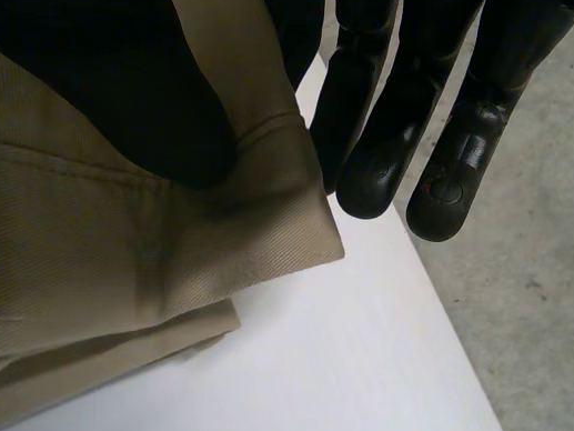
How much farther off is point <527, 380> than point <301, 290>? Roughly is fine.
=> Just about 14 centimetres.
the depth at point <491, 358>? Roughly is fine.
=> Around 52 centimetres.
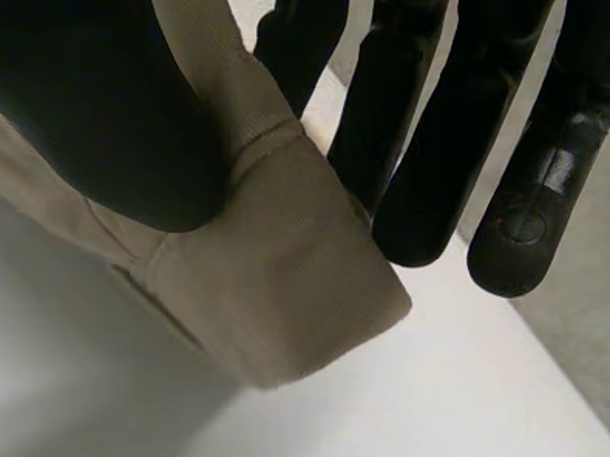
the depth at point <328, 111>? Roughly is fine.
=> Around 71 centimetres.
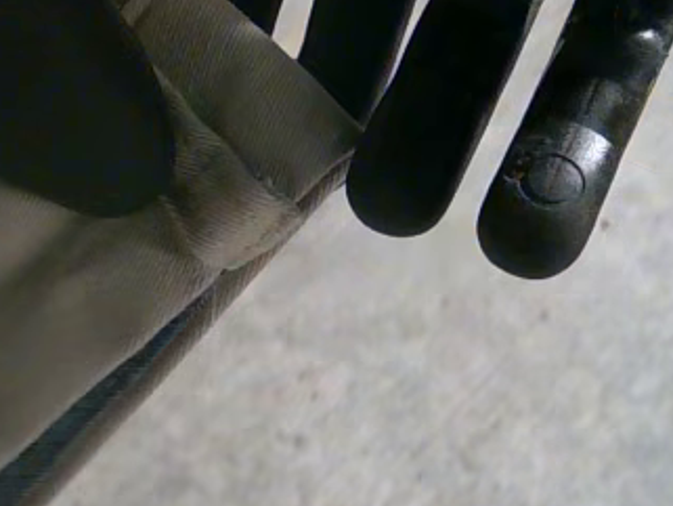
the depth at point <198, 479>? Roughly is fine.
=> Around 74 centimetres.
